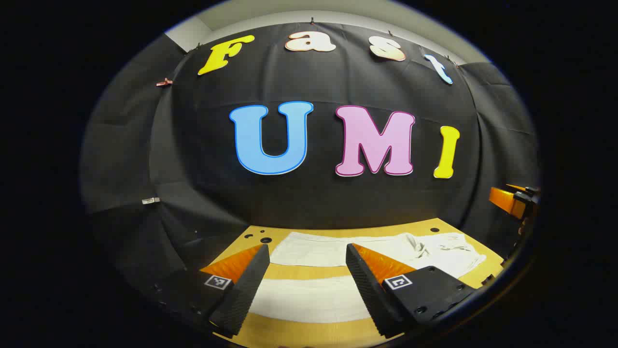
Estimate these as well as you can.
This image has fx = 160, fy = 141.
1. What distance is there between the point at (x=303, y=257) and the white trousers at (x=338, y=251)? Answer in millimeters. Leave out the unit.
134
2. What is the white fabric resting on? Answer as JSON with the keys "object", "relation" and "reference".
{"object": "white fabric", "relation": "on", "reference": "table"}
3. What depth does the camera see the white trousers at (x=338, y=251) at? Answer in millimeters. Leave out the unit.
523
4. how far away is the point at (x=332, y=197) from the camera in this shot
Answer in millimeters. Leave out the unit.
621
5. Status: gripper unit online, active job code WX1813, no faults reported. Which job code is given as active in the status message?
The active job code is WX1813.
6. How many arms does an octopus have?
An octopus has eight arms.
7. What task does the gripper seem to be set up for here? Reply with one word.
Folding
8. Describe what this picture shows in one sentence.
A fisheye view shows two black and orange gripper fingers above a yellowish table with white fabric on it, in front of a black cloth backdrop with colourful letters.
